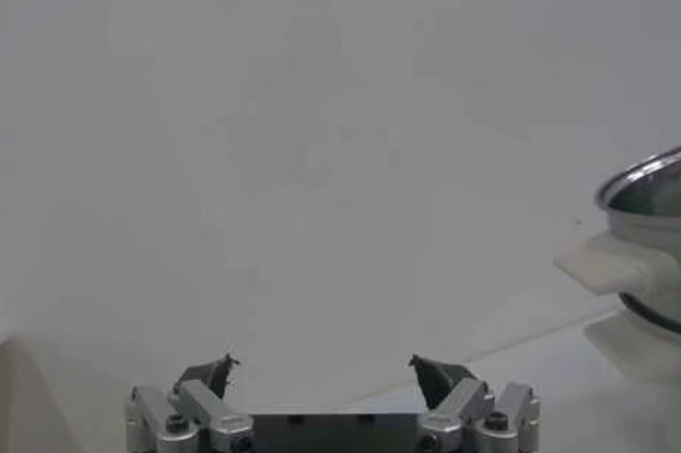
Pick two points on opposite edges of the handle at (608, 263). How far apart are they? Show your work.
Real span ~ 7.7 cm
Endpoints: (555, 262), (680, 266)
Span in the image = sqrt((680 - 555)**2 + (266 - 262)**2) = 125 px
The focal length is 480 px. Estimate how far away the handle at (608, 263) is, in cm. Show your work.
Depth = focal length * real span / span in the image = 480 * 7.7 / 125 = 29.6 cm
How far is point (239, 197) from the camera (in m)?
0.611
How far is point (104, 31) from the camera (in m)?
0.566
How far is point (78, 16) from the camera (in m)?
0.562
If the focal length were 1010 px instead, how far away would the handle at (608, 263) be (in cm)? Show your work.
Depth = focal length * real span / span in the image = 1010 * 7.7 / 125 = 62.2 cm
